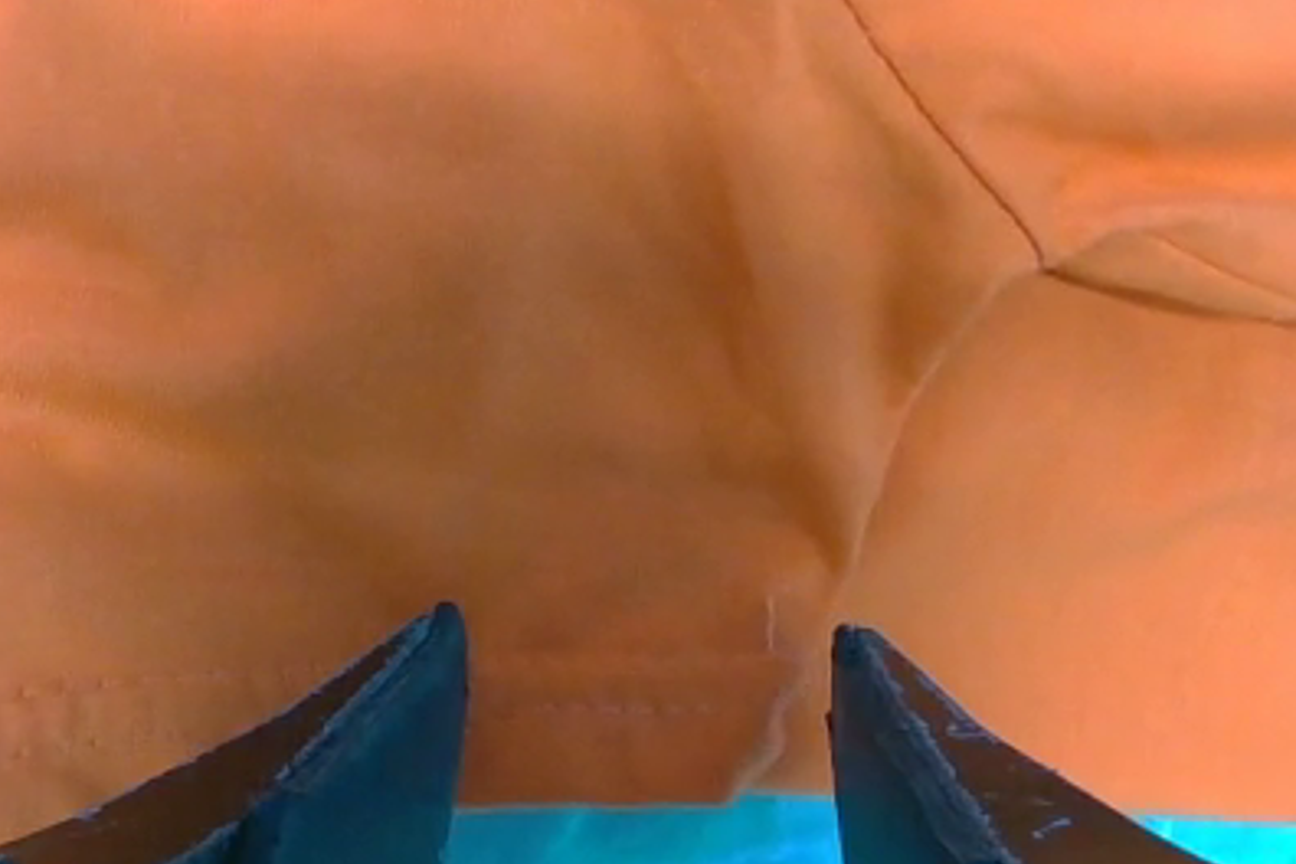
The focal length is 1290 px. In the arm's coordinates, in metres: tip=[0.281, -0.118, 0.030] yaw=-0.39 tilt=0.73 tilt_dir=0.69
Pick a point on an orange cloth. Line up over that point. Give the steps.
Orange cloth: pixel (1088, 201)
Going straight down, the gripper lands at: (612, 616)
Offset right in the picture ≈ 0.054 m
Offset up in the picture ≈ 0.051 m
Picture right, in the arm's axes = (cos(yaw), sin(yaw)) = (cos(-0.39), sin(-0.39)) = (0.925, -0.380)
Picture up, in the arm's axes = (-sin(yaw), cos(yaw)) = (0.380, 0.925)
Move = offset right * picture right + offset up * picture up = 0.054 * (0.925, -0.380) + 0.051 * (0.380, 0.925) = (0.069, 0.027) m
Goal = tip + move = (0.281, -0.118) + (0.069, 0.027) = (0.350, -0.091) m
Distance to move = sqrt(0.069^2 + 0.027^2) = 0.074 m
Lined up before the move (within 0.02 m)? 0.074 >= 0.02, so no
